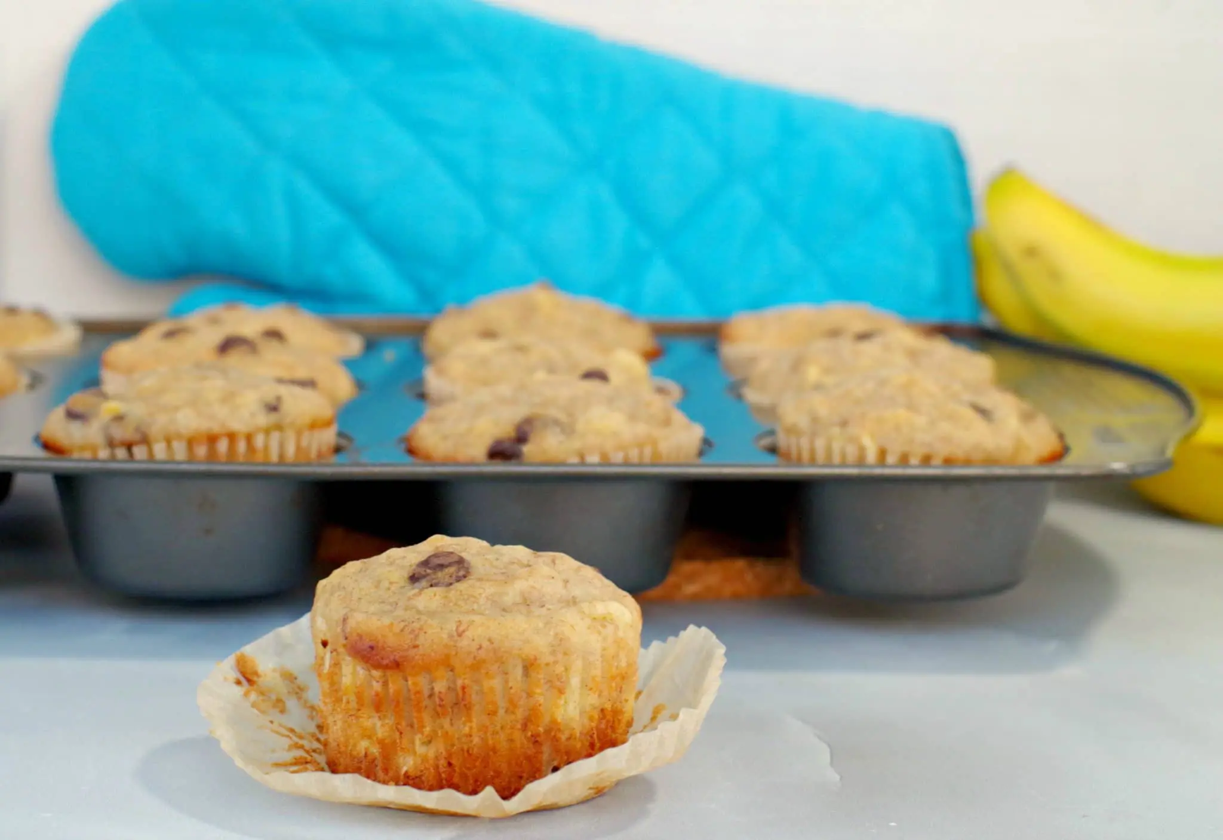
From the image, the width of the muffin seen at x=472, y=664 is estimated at 2.6 inches.
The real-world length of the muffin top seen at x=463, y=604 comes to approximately 2.6 inches.
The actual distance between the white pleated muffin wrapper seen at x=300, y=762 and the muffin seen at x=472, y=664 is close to 2.0 inches.
